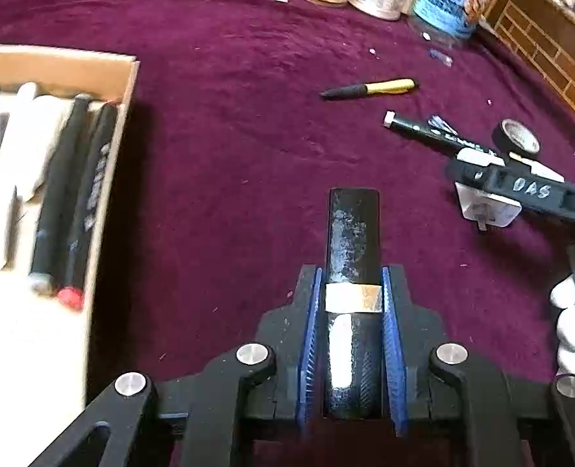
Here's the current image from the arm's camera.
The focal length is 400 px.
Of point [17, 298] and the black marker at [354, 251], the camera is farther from point [17, 298].
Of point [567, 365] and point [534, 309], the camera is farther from point [534, 309].
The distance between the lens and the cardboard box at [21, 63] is 21.6 centimeters.
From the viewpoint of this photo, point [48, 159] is 20.0 centimeters away.
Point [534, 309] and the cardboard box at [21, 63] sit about 40.0 centimeters from each other.
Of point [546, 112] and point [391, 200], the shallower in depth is point [391, 200].
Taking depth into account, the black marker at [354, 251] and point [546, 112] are 49.1 centimeters apart.
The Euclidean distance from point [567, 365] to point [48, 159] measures 33.1 centimeters.
